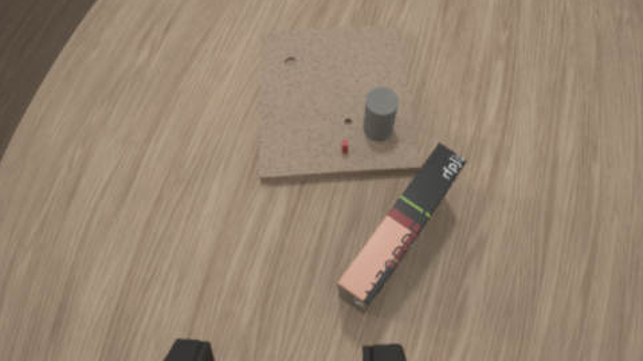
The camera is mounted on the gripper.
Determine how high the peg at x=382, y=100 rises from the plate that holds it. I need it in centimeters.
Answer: 3.7cm.
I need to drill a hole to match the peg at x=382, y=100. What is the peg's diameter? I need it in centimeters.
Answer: 2.1cm.
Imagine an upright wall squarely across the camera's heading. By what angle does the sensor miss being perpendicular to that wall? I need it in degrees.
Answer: 22 deg.
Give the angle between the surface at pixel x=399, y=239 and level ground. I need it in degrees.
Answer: 0 deg.
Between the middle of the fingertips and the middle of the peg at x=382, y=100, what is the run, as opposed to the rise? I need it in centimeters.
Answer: 16.1cm.
